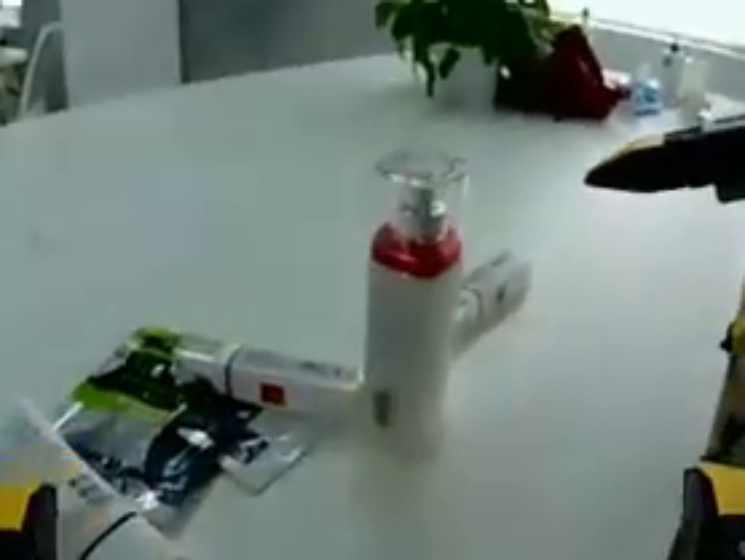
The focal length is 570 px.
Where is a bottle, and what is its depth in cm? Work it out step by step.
Pixel: (414, 247)
Edges: (367, 300), (455, 304)
Apparent span = sqrt((455 - 367)^2 + (304 - 300)^2) = 88 px
Actual span ≈ 4.4 cm
Depth = focal length * actual span / apparent span = 570 * 4.4 / 88 = 28.5 cm
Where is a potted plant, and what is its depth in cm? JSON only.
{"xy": [486, 20], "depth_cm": 103.3}
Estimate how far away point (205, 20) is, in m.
3.625
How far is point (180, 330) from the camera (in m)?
0.408
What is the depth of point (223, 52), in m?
3.616
